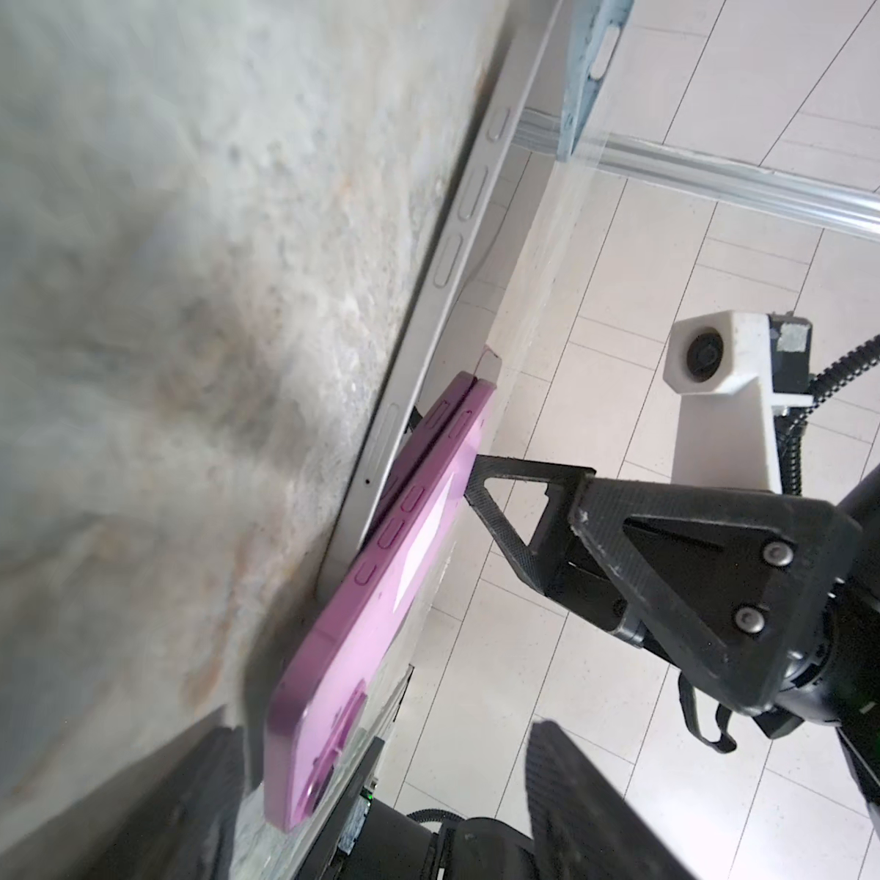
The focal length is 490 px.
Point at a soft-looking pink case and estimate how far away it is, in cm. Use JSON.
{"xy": [320, 691], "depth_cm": 9.8}
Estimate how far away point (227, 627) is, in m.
0.08
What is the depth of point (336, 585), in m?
0.12
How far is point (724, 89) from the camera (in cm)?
57.4
